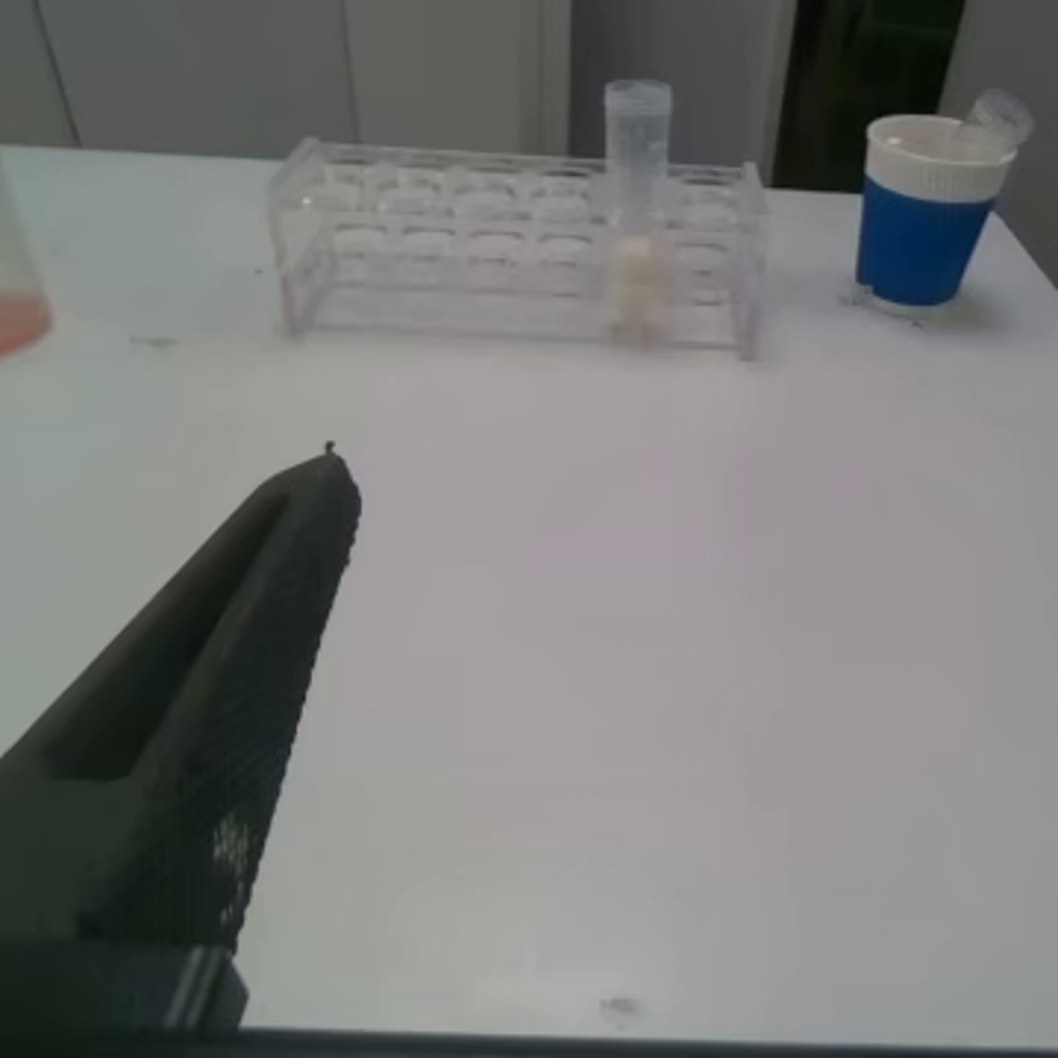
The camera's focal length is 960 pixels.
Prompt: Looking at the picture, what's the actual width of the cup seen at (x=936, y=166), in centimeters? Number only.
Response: 6.4

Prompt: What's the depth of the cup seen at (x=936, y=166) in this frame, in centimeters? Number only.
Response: 48.0

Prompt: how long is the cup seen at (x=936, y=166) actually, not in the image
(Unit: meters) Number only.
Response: 0.102

